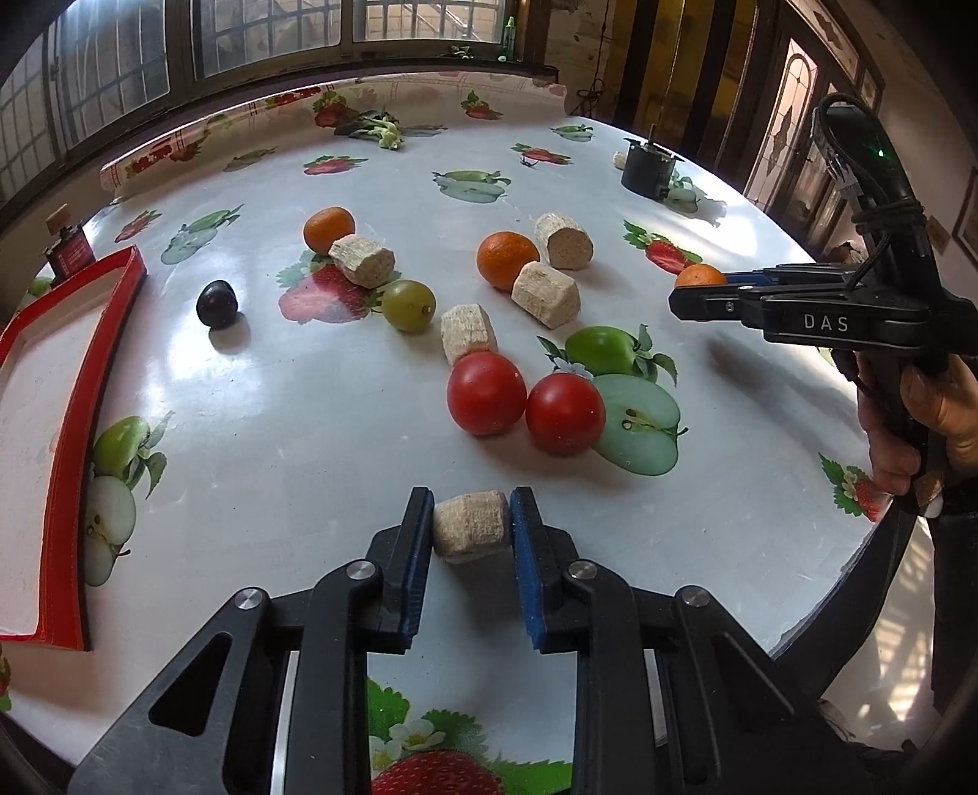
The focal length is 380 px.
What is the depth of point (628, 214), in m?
0.31
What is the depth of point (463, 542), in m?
0.10
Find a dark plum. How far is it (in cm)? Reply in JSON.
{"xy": [216, 303], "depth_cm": 17.1}
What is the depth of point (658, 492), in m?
0.14
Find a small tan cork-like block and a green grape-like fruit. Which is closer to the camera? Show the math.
Small tan cork-like block: at (471, 526), depth ≈ 10.6 cm
Green grape-like fruit: at (408, 305), depth ≈ 17.2 cm
Compare the depths: 10.6 < 17.2
Answer: small tan cork-like block
